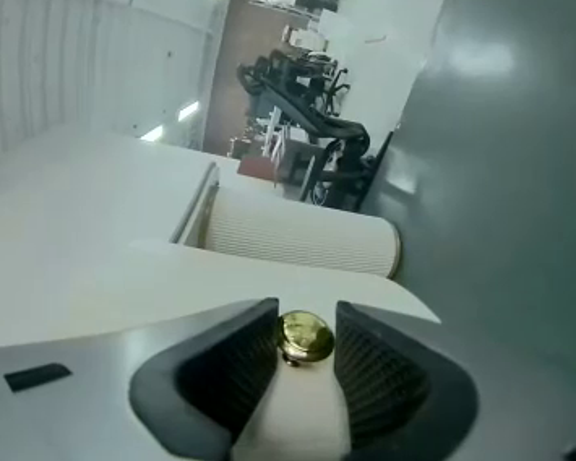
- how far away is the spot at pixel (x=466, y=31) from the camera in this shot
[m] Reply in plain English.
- The camera is separated from the spot at pixel (x=466, y=31) by 0.563 m.
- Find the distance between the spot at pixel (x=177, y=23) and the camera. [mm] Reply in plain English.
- The estimated depth of the spot at pixel (x=177, y=23) from the camera is 3238 mm.
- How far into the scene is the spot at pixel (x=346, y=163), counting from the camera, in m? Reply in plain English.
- The spot at pixel (x=346, y=163) appears at a camera distance of 1.229 m.
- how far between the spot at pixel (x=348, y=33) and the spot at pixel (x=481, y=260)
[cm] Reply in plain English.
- The spot at pixel (x=348, y=33) and the spot at pixel (x=481, y=260) sit about 368.5 cm from each other.
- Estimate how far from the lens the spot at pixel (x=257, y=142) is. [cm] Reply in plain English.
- From the lens, the spot at pixel (x=257, y=142) is about 399.6 cm away.
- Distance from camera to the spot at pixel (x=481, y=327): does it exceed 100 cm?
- No.
